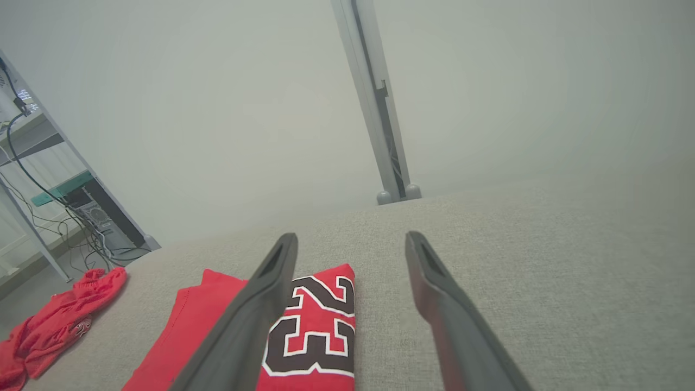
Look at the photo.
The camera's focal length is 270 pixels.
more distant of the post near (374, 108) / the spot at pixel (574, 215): post near (374, 108)
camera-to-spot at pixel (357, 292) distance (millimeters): 261
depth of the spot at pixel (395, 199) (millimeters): 735
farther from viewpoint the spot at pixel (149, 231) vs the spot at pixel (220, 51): spot at pixel (149, 231)
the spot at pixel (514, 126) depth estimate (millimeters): 570
